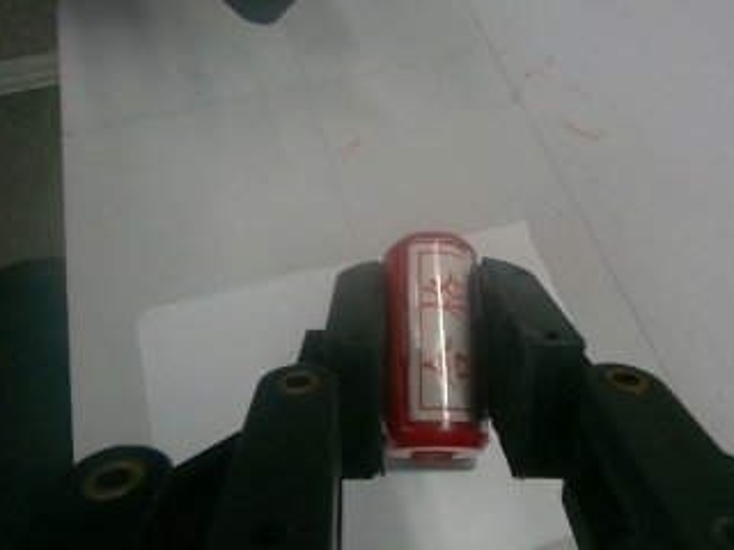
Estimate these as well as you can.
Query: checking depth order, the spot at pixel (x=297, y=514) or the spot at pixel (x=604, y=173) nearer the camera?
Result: spot at pixel (x=297, y=514)
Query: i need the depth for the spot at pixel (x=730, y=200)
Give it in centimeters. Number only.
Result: 20.2
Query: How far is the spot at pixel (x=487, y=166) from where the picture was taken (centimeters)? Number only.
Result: 20.9
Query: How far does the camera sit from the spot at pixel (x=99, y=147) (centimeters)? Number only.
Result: 21.4
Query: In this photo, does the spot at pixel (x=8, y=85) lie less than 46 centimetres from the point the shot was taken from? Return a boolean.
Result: false
